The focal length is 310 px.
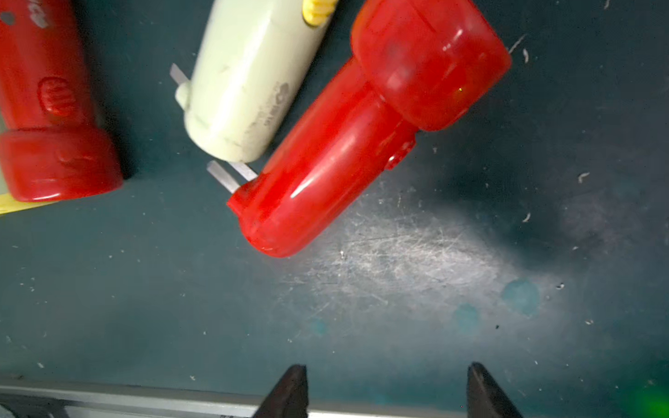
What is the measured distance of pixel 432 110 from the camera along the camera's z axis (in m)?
0.093

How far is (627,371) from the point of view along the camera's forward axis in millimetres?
121

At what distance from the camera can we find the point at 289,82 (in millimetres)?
126

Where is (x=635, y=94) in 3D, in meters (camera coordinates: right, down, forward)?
(0.106, -0.038, 0.094)

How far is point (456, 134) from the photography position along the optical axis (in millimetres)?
125

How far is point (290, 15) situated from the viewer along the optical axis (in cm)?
10.9

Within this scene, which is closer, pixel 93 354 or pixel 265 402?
pixel 265 402

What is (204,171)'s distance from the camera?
0.192 m

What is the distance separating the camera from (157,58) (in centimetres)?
18.3

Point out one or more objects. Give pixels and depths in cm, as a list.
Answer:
- cream flashlight (254, 56): 11.7 cm
- red flashlight (358, 127): 10.8 cm

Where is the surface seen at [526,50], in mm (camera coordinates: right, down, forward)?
(71, -55, 105)

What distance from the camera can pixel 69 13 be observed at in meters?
0.182

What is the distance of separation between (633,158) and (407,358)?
13.8cm

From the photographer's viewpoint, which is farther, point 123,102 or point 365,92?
point 123,102

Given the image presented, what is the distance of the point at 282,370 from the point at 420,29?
0.207 metres

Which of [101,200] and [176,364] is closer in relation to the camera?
[101,200]

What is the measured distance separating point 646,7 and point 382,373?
0.193 metres

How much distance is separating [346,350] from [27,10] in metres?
0.225
